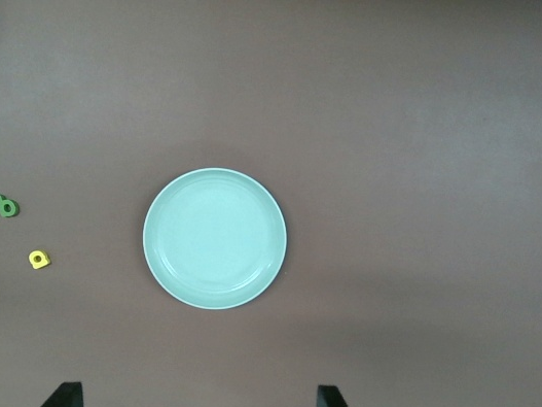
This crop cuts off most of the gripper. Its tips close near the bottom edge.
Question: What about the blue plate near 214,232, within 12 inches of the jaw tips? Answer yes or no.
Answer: no

